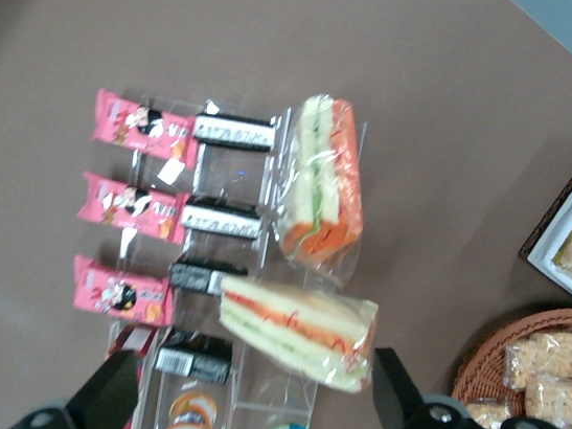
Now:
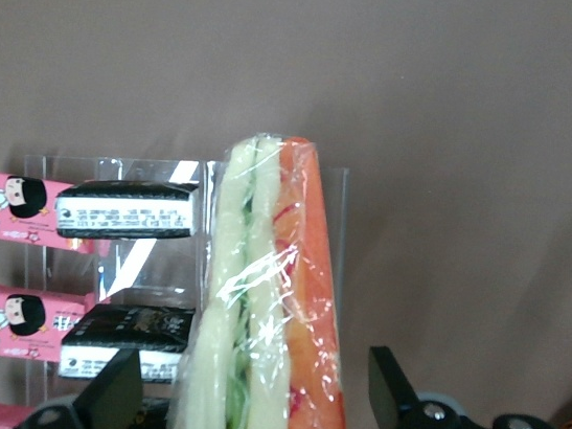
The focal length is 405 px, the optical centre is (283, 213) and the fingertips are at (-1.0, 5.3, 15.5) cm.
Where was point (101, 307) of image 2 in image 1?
[199, 194]
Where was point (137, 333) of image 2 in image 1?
[228, 206]
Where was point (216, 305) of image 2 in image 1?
[305, 168]
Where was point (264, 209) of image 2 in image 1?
[325, 131]
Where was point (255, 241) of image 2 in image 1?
[322, 144]
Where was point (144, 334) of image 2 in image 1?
[232, 208]
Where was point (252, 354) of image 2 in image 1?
[323, 187]
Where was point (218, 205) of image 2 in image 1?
[297, 129]
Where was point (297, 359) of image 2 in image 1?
[342, 196]
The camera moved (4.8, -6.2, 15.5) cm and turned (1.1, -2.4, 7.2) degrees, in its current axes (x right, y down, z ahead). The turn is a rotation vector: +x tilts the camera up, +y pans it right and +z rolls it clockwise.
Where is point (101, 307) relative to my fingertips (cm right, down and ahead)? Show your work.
In image 1: (199, 194)
Lens distortion: small
With the camera's turn undone = (199, 194) rotated by (-1.1, 2.4, -7.2) degrees = (215, 211)
Disparity in x = 215 − 101 = 114 px
Pixels from centre = 215 − 283 = -68 px
Depth = (focal length × move right − pixels from centre × move ahead) ÷ disparity = (405 × 4.8 − (-68) × 15.5) ÷ 114 = (1944 − (-1054)) ÷ 114 = 2998 ÷ 114 = 26.3 cm
Right of the camera = (x − centre x) × depth ÷ focal length = (101 − 283) × 26.3 ÷ 405 = -11.8 cm
Down from the camera = (y − centre y) × depth ÷ focal length = (307 − 213) × 26.3 ÷ 405 = 6.1 cm
From the fingertips = (right, down, depth) − fingertips = (-11.8, 6.1, 26.3) − (-1.0, 5.3, 15.5) = (-10.8, 0.8, 10.8) cm
If I closed now, would that point be between the fingertips? no
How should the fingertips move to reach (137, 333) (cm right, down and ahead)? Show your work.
In image 1: (228, 206)
Lens distortion: small
With the camera's turn undone = (228, 206) rotated by (-1.1, 2.4, -7.2) degrees = (245, 220)
Disparity in y = 220 − 333 = -113 px
Pixels from centre = 220 − 213 = 7 px
Depth = (focal length × move down − pixels from centre × move ahead) ÷ disparity = (405 × (-6.2) − 7 × 15.5) ÷ (-113) = (-2511 − 108.5) ÷ (-113) = -2619.5 ÷ (-113) = 23.2 cm
Right of the camera = (x − centre x) × depth ÷ focal length = (137 − 283) × 23.2 ÷ 405 = -8.4 cm
Down from the camera = (y − centre y) × depth ÷ focal length = (333 − 213) × 23.2 ÷ 405 = 6.9 cm
From the fingertips = (right, down, depth) − fingertips = (-8.4, 6.9, 23.2) − (-1.0, 5.3, 15.5) = (-7.4, 1.6, 7.7) cm
If I closed now, would that point be between the fingertips? no
